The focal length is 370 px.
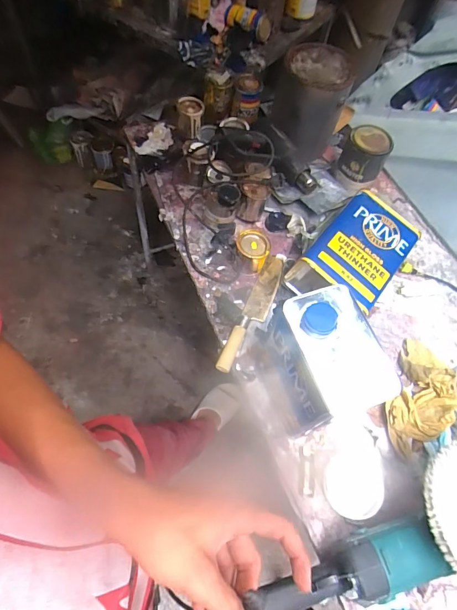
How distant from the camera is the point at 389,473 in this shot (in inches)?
25.64

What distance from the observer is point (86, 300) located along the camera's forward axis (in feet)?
5.113

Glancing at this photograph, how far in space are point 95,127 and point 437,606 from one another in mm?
2077

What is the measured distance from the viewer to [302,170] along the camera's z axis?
2.831 feet

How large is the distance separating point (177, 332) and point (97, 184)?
0.929 m

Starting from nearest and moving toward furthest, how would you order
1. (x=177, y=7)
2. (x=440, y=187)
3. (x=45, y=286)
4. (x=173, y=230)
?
(x=173, y=230), (x=177, y=7), (x=440, y=187), (x=45, y=286)

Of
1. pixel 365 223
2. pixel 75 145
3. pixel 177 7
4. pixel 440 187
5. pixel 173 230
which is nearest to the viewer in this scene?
pixel 365 223

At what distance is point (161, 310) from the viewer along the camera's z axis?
1.536 meters

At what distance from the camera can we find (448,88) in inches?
55.37

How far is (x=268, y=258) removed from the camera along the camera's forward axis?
85.7 cm

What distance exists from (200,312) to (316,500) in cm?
98.8

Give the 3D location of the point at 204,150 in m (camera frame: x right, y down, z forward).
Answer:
(-0.055, -0.361, 0.872)

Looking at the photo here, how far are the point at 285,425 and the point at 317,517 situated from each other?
150mm

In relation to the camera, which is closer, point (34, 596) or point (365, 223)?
point (34, 596)

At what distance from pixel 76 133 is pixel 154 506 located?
6.528 ft

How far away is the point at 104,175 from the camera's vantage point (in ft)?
6.182

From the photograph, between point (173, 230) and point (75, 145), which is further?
point (75, 145)

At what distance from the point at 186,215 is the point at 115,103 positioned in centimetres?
122.4

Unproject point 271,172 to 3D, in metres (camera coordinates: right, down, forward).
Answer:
(0.102, -0.309, 0.873)

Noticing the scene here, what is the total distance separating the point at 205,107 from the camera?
0.989 m

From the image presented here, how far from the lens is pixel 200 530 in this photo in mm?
259

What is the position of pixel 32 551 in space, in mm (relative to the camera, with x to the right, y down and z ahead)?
(-140, 176, 266)

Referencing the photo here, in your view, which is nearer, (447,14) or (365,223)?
(365,223)
